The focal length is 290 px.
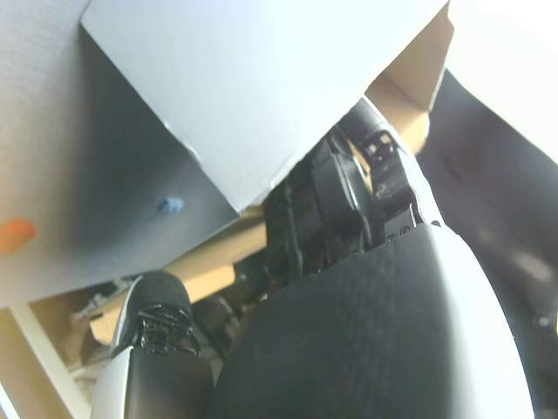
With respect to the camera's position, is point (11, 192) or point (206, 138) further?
point (11, 192)

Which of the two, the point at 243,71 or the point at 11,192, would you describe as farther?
the point at 11,192

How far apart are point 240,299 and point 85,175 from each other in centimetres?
231.9

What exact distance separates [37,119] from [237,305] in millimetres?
2415

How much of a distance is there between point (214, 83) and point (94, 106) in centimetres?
14.9

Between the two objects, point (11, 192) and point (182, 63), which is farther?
point (11, 192)

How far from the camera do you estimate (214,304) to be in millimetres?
2560

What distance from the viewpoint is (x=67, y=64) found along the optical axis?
189 mm

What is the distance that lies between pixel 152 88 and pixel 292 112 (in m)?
0.083

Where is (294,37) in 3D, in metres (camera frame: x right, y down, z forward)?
(-0.002, -0.083, 0.128)

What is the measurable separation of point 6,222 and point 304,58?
29.9cm

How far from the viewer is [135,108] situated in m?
0.253

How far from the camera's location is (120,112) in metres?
0.245

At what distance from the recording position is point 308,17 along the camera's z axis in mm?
126

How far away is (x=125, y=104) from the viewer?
0.243m

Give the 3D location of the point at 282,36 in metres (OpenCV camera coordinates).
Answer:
(-0.007, -0.085, 0.130)

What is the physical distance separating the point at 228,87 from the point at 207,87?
0.039 ft

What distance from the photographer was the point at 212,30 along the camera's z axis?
0.141 metres

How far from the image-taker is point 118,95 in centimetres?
23.2

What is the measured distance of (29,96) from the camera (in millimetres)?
187

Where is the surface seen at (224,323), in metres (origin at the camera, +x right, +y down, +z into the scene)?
(-0.647, 0.880, 2.515)
